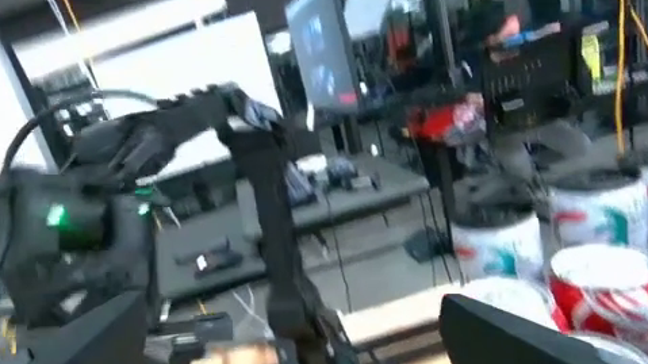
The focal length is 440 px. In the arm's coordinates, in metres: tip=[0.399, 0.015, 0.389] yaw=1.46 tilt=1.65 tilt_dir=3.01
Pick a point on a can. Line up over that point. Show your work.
Can: at (598, 198)
Going straight down, the gripper lands: below the image
Offset right in the image ~ 0.212 m
Offset up in the image ~ 0.196 m
Image right, in the arm's axes = (cos(yaw), sin(yaw)) = (cos(1.46), sin(1.46)) = (0.111, 0.994)
Image up, in the arm's axes = (-sin(yaw), cos(yaw)) = (-0.994, 0.111)
Move = offset right * image right + offset up * image up = 0.212 * (0.111, 0.994) + 0.196 * (-0.994, 0.111) = (-0.171, 0.232) m
New position = tip + move = (0.399, 0.015) + (-0.171, 0.232) = (0.228, 0.247) m
Length of the move = sqrt((-0.171)**2 + 0.232**2) = 0.288 m
Lined up before moving (within 0.02 m)? 0.288 >= 0.02, so no
